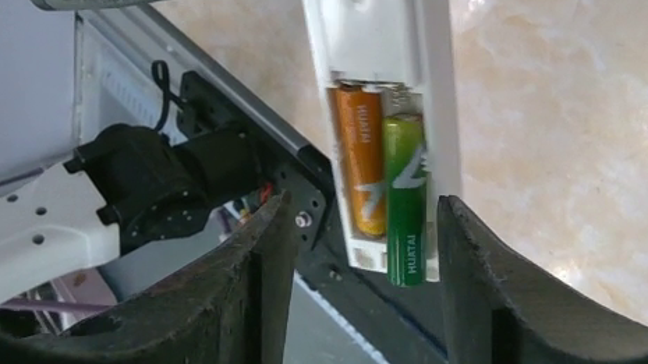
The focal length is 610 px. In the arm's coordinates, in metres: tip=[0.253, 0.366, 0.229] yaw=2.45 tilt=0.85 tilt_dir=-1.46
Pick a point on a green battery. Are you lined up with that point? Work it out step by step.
Green battery: at (404, 193)
Spot straight below the gripper: (381, 194)
Offset right in the picture ≈ 0.006 m
Offset up in the picture ≈ 0.002 m
Picture right, in the arm's axes = (cos(yaw), sin(yaw)) = (cos(2.45), sin(2.45)) = (-0.770, 0.638)
Picture up, in the arm's axes = (-sin(yaw), cos(yaw)) = (-0.638, -0.770)
Move = offset right × picture right + offset up × picture up = 0.006 × (-0.770, 0.638) + 0.002 × (-0.638, -0.770) = (-0.006, 0.002) m
Target = tip + move = (0.253, 0.366) + (-0.006, 0.002) = (0.247, 0.368) m
Distance to move = √((-0.006)² + 0.002²) = 0.006 m
Lined up (within 0.02 m)? 0.006 < 0.02, so yes
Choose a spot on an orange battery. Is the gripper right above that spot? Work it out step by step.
Orange battery: at (360, 158)
Spot straight below the gripper: (381, 194)
Offset right in the picture ≈ -0.004 m
Offset up in the picture ≈ 0.010 m
Picture right, in the arm's axes = (cos(yaw), sin(yaw)) = (cos(2.45), sin(2.45)) = (-0.770, 0.638)
Picture up, in the arm's axes = (-sin(yaw), cos(yaw)) = (-0.638, -0.770)
Move = offset right × picture right + offset up × picture up = -0.004 × (-0.770, 0.638) + 0.010 × (-0.638, -0.770) = (-0.003, -0.010) m
Target = tip + move = (0.253, 0.366) + (-0.003, -0.010) = (0.250, 0.356) m
Distance to move = √((-0.003)² + (-0.010)²) = 0.010 m
Lined up (within 0.02 m)? 0.010 < 0.02, so yes
